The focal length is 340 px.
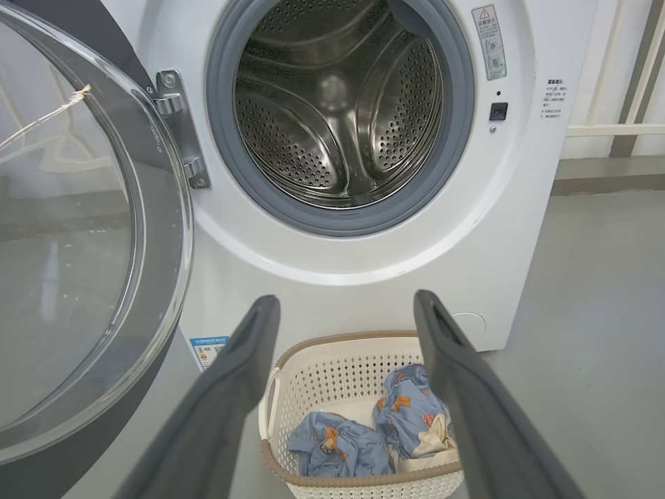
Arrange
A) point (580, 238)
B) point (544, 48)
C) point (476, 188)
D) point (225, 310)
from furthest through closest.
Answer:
point (580, 238)
point (225, 310)
point (476, 188)
point (544, 48)

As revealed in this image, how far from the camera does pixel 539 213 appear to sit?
1.529 ft

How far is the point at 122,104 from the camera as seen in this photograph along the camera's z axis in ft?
0.854

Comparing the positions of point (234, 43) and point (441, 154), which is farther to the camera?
point (441, 154)

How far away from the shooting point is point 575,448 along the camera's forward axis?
477 millimetres

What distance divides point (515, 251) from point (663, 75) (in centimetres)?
139.6

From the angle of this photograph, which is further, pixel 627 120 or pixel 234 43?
pixel 627 120

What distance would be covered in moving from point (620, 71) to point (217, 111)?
5.031ft

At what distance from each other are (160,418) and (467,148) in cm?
63.9

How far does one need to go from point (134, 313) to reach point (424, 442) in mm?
372

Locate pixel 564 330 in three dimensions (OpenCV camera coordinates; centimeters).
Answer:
(48.0, 17.0, 67.2)

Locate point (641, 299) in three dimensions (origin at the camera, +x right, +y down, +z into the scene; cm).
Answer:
(71.3, 11.7, 72.3)

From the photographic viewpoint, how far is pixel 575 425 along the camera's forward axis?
1.662 feet

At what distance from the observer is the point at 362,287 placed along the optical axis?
52.5 cm

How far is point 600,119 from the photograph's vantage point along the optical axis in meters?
1.267

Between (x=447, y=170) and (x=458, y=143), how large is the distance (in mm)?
37

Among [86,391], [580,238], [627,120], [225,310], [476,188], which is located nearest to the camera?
[86,391]

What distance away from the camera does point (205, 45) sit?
35.9 centimetres

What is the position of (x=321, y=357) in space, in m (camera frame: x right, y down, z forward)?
(-0.017, 0.172, 0.549)

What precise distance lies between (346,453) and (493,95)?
480 millimetres

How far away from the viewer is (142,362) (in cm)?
24.1

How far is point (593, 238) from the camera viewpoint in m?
0.971
